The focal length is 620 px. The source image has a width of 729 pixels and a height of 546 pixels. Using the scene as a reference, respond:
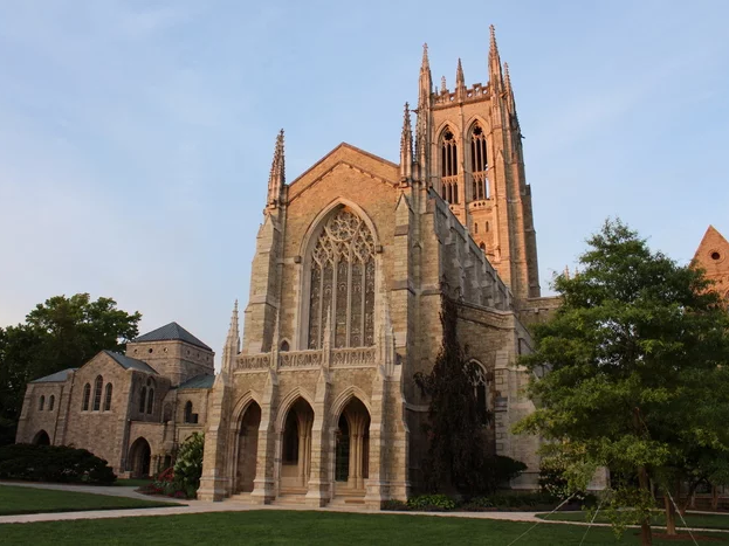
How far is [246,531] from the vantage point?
1258 centimetres

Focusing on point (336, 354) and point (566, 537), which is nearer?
point (566, 537)

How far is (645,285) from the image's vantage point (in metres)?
12.7

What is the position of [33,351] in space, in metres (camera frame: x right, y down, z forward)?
(-26.74, 6.33, 49.51)

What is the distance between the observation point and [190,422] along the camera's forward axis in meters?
41.2

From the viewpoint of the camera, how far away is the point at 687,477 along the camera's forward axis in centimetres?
1657

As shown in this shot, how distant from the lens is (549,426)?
12521 mm

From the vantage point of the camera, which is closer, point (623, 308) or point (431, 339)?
point (623, 308)

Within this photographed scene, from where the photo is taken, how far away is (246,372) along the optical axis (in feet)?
78.6

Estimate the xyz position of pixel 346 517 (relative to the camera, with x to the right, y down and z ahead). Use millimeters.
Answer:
(-473, 6567, 16666)

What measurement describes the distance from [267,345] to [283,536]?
15532mm

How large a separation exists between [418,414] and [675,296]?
41.6 feet

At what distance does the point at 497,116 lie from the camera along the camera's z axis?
5404 cm

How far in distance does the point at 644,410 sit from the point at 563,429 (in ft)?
5.04

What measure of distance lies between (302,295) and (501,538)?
17.5 meters

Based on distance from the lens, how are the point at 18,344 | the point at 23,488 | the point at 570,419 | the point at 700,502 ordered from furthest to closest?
the point at 18,344 → the point at 700,502 → the point at 23,488 → the point at 570,419

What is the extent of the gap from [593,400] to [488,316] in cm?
1438

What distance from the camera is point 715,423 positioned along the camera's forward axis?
36.3 ft

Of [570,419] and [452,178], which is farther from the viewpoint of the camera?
[452,178]

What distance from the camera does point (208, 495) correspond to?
22.2 m

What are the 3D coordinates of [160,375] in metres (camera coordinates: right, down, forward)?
(-14.29, 7.22, 43.24)

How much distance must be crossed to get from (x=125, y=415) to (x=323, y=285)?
18.8 metres

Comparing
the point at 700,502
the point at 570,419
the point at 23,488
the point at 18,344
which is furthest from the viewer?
the point at 18,344
